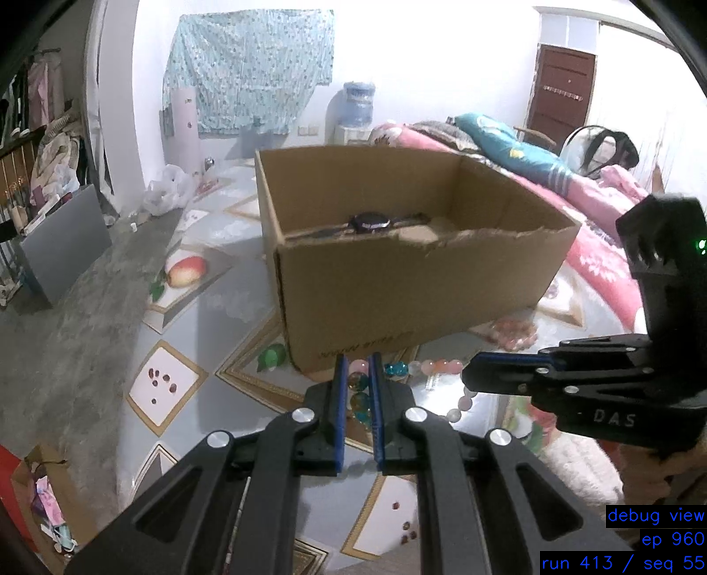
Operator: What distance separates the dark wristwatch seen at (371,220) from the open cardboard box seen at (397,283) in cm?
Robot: 20 centimetres
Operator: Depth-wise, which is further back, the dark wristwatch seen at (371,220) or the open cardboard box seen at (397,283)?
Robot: The dark wristwatch
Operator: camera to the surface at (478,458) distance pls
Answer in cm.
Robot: 6 centimetres
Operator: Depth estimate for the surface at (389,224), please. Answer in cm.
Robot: 35 centimetres
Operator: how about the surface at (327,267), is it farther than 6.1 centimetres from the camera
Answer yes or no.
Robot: Yes
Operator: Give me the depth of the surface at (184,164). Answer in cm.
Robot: 152 centimetres
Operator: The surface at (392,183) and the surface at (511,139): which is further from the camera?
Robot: The surface at (511,139)
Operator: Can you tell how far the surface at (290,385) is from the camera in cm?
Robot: 18 centimetres
